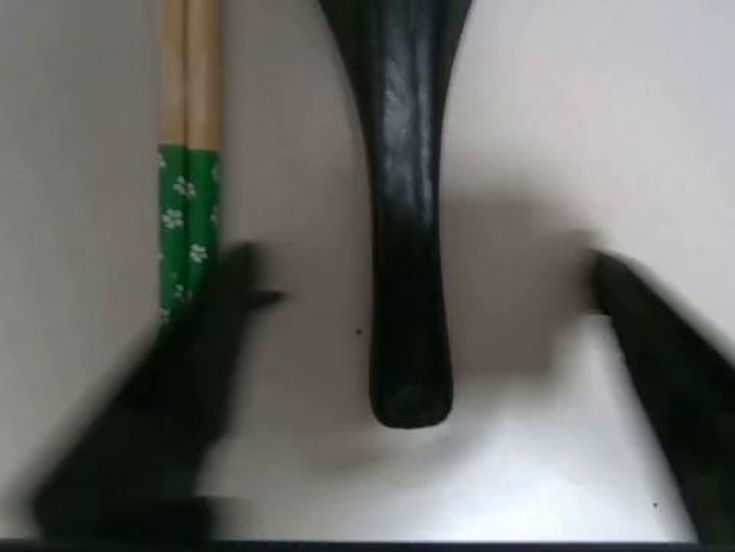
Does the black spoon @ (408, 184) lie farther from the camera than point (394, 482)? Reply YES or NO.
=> NO.
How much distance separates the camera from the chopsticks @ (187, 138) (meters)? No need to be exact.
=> 0.14
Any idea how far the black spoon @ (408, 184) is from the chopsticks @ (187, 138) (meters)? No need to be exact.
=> 0.06
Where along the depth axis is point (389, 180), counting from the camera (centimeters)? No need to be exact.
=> 13
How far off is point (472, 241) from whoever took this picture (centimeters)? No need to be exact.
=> 14
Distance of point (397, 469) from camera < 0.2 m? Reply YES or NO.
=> YES.
